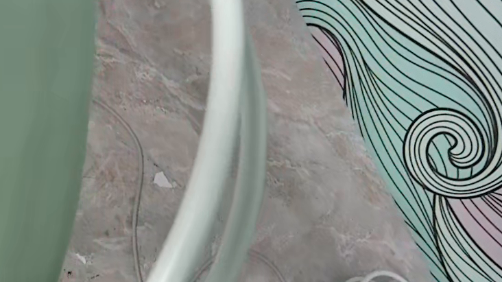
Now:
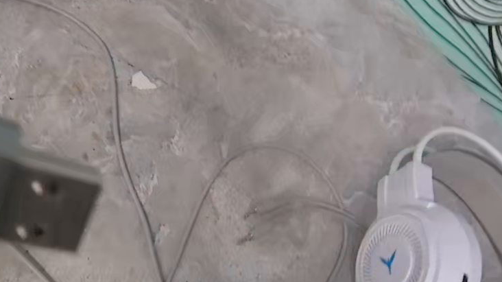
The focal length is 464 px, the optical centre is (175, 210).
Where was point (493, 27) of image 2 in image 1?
[437, 195]
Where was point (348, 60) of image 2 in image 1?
[322, 195]
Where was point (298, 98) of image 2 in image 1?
[278, 218]
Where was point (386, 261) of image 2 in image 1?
out of view
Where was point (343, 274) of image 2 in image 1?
out of view
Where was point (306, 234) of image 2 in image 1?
out of view
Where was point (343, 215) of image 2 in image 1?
out of view
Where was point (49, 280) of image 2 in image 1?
out of view
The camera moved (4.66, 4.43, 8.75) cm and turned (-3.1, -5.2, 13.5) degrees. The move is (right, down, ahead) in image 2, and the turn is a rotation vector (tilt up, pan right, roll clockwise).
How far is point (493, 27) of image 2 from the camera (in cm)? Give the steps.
Same point in image 1: (437, 195)
Lens distortion: small, but non-square pixels can throw off triangulation
Estimated depth ~ 48.8 cm
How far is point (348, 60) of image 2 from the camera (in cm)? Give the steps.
Same point in image 1: (322, 195)
Lens distortion: small, but non-square pixels can throw off triangulation
Estimated depth ~ 46.5 cm
